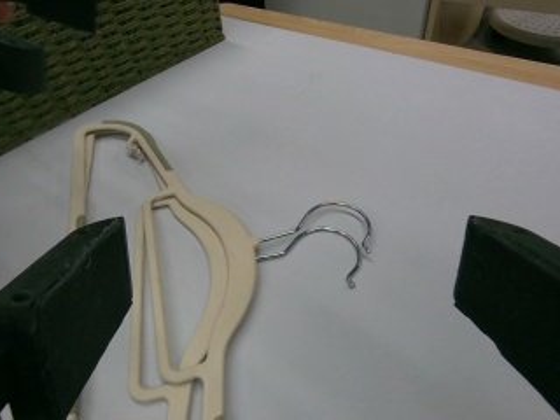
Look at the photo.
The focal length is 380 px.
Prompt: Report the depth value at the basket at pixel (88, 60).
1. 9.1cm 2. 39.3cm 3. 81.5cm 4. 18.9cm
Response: 2. 39.3cm

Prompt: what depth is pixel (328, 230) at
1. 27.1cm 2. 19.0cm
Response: 1. 27.1cm

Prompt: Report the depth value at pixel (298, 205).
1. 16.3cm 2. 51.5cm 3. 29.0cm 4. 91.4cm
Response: 3. 29.0cm

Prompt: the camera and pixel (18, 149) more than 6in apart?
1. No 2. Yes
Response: 2. Yes

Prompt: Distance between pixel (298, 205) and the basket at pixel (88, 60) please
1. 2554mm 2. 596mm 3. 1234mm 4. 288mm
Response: 4. 288mm

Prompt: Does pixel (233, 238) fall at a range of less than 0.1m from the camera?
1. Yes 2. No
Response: 2. No

